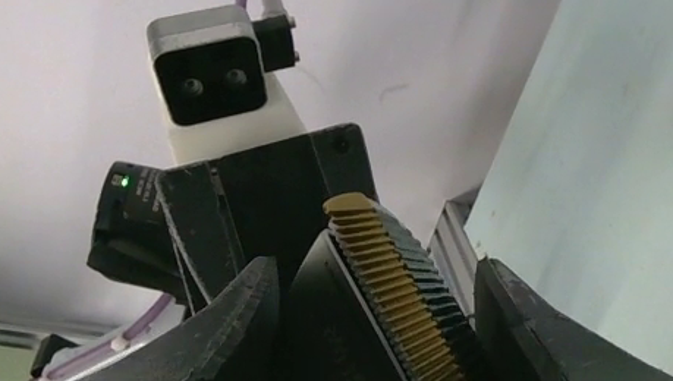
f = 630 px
Along the camera's viewing axis, point <245, 138> is 27.6 centimeters out.
The camera sees point <257, 264> at a depth of 13.5 centimeters.
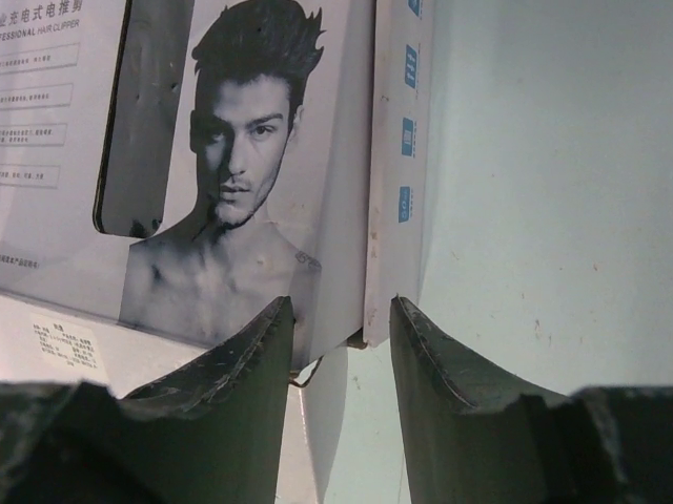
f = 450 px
Along the camera's viewing axis, point <111, 67> is 20.6 centimeters out.
The camera sees point <230, 256> at a depth of 16.4 centimeters.
